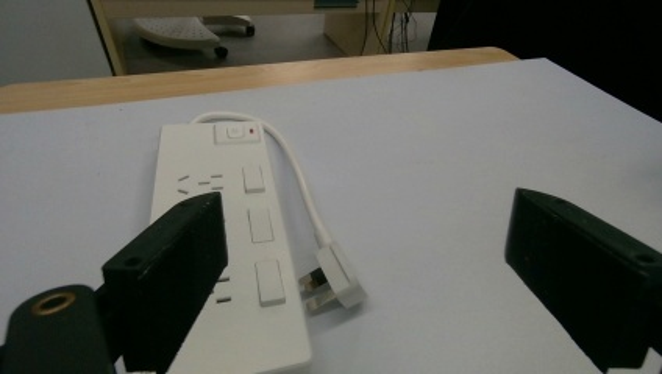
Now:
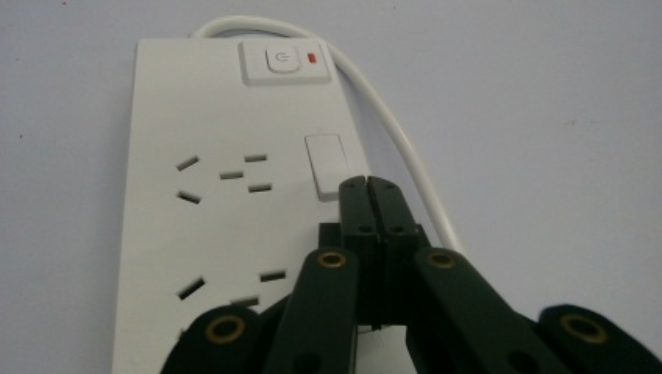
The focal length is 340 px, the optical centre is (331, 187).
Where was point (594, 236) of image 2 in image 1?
[413, 220]
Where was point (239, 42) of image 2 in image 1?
[213, 125]
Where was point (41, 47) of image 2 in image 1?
[108, 131]
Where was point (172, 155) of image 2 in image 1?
[176, 174]
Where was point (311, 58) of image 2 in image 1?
[251, 131]
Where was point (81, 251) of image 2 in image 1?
[128, 223]
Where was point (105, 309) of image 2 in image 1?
hidden
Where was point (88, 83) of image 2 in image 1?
[132, 148]
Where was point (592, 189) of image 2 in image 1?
[419, 197]
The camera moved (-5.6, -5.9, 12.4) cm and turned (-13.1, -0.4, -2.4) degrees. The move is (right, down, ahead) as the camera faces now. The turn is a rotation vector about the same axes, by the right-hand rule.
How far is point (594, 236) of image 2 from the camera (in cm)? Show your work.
In image 1: (413, 220)
Lens distortion: small
With the camera's turn undone = (413, 220) rotated by (13.1, 0.4, 2.4) degrees = (416, 145)
Shift in x = 416 - 594 = -178 px
Pixels from centre = 416 - 331 = 85 px
Depth = (focal length * move right - pixels from centre * move ahead) / shift = (340 * (-5.6) - 85 * 12.4) / (-178) = (-1904 - 1054) / (-178) = -2958 / (-178) = 16.6 cm
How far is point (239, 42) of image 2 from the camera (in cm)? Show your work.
In image 1: (213, 125)
Lens distortion: small
With the camera's turn undone = (213, 125) rotated by (13.1, 0.4, 2.4) degrees = (212, 35)
Shift in x = 212 - 239 = -27 px
Pixels from centre = 212 - 331 = -119 px
Depth = (focal length * move right - pixels from centre * move ahead) / shift = (340 * (-5.6) - (-119) * 12.4) / (-27) = (-1904 - (-1475.6)) / (-27) = -428.4 / (-27) = 15.9 cm
